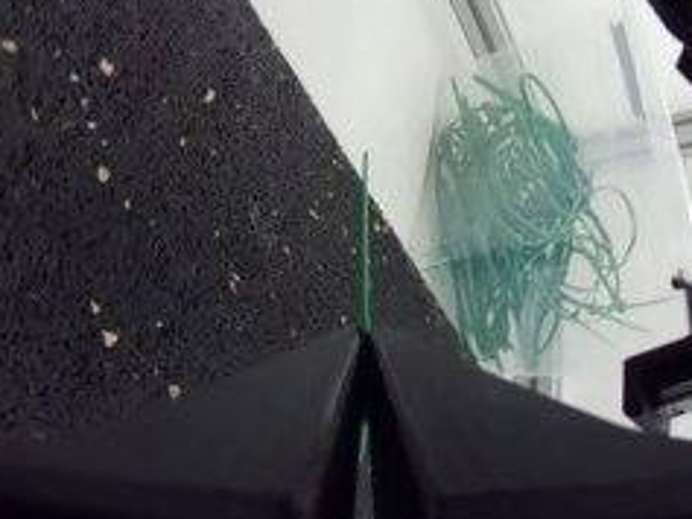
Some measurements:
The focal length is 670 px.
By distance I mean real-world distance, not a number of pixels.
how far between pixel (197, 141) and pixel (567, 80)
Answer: Approximately 0.32 m.
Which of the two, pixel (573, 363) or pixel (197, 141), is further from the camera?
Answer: Pixel (573, 363), I'd say.
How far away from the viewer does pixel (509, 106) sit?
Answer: Approximately 0.47 m.
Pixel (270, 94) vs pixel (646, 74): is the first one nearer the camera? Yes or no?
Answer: yes
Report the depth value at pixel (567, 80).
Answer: Roughly 0.45 m from the viewpoint.
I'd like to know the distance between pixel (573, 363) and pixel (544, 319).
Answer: It comes to 0.05 m.
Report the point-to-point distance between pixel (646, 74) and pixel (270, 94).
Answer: About 0.27 m.
